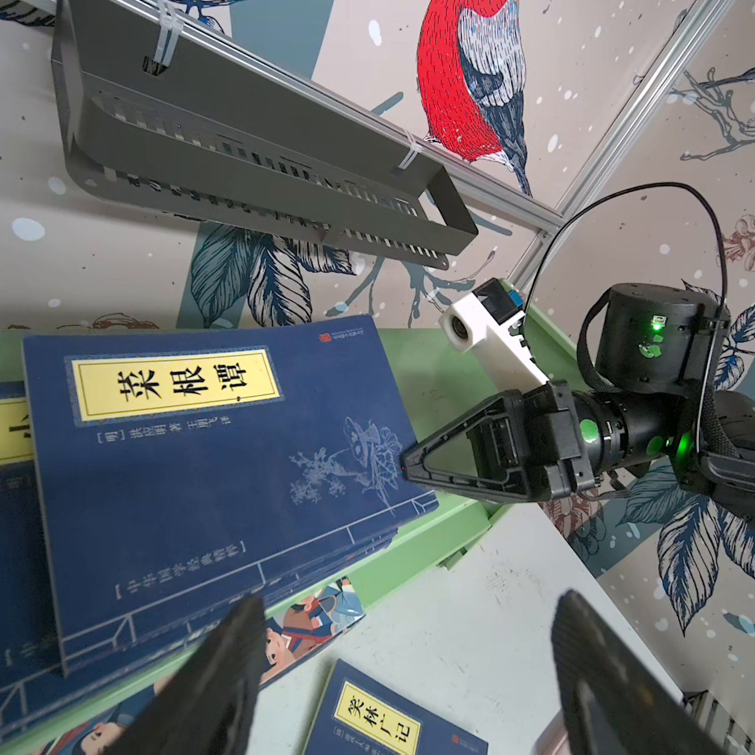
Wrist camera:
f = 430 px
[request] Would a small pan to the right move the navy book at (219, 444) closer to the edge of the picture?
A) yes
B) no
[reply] A)
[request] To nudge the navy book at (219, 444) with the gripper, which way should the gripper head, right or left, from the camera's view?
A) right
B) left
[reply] B)
